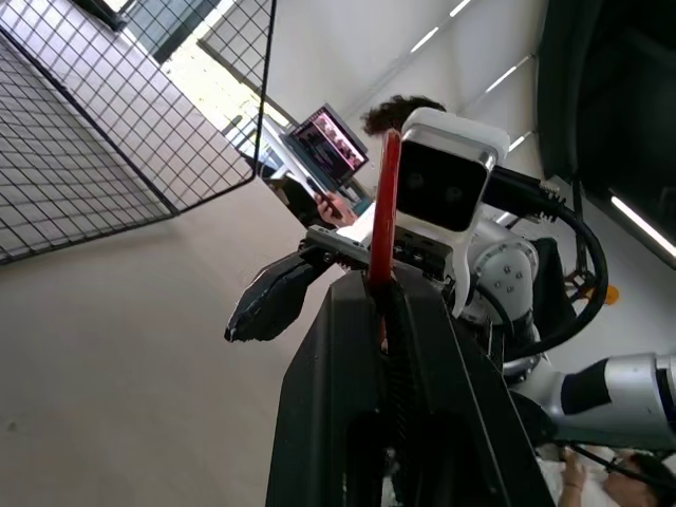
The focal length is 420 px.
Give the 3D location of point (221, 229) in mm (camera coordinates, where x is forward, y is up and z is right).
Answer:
(385, 22, -107)

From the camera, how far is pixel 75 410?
15.8 cm

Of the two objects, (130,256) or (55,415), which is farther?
(130,256)

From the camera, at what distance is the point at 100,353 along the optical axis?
7.35 inches

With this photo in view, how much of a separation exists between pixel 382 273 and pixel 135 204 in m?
0.266

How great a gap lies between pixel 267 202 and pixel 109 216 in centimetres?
31.0

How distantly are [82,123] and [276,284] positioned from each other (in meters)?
0.253

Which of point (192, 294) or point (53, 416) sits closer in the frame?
point (53, 416)

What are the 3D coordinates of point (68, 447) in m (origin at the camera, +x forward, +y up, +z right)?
(0.147, -0.069, -0.096)

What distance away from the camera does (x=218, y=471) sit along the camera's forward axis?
190mm

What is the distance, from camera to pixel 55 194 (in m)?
0.235

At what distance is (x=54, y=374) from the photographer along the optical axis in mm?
162

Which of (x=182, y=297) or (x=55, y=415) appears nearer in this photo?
(x=55, y=415)

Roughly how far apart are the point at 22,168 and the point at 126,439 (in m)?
0.164

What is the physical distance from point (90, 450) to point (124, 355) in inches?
2.02

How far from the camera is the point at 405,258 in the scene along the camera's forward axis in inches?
7.50

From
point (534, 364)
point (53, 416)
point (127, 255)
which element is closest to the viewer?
point (53, 416)

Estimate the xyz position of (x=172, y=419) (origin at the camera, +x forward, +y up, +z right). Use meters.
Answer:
(0.191, -0.077, -0.076)

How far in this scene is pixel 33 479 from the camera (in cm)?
13.2

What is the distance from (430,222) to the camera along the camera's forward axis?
0.655ft

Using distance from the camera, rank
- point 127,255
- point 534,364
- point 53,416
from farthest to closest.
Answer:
1. point 534,364
2. point 127,255
3. point 53,416

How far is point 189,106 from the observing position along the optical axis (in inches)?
24.01

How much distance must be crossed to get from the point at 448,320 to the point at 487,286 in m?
0.226
